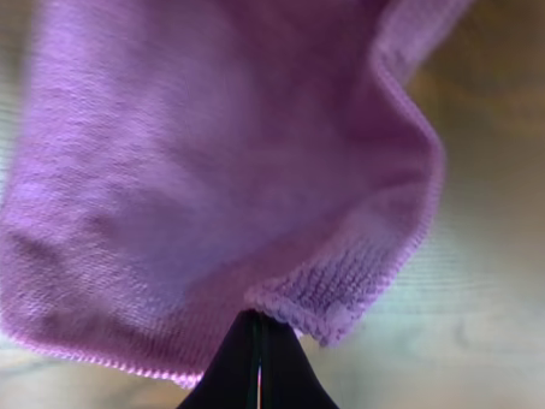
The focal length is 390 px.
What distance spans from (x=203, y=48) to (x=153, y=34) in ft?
0.077

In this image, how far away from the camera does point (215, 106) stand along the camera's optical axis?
0.625 feet

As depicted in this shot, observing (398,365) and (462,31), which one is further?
(398,365)

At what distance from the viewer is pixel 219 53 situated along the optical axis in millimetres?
182

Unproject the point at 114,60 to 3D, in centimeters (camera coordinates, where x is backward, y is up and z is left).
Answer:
(-16.2, 6.1, 6.7)

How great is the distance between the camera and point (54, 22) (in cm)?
14.8

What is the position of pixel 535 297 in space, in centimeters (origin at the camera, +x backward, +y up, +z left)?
(-43.2, -10.1, -28.6)

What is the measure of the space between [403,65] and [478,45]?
6.2 centimetres

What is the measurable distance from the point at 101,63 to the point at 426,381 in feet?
1.354

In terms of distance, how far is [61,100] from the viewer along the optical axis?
16.0 cm

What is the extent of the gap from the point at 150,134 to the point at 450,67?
7.41 inches

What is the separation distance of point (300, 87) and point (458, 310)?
0.928 ft

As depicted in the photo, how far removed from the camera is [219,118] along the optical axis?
0.194 meters

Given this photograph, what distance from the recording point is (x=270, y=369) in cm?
6.7

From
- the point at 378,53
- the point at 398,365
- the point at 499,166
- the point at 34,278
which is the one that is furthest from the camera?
the point at 398,365

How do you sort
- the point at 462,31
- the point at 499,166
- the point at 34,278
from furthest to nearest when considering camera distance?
the point at 499,166, the point at 462,31, the point at 34,278

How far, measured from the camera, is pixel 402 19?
212mm

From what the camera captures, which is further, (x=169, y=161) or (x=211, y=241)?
(x=211, y=241)

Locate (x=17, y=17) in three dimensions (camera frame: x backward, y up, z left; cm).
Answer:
(-14.3, 7.1, 9.7)

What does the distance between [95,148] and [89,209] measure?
3.0 cm

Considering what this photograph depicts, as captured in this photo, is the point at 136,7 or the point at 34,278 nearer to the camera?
the point at 136,7

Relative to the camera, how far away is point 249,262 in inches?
8.72

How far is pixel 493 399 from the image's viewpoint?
1.644 ft
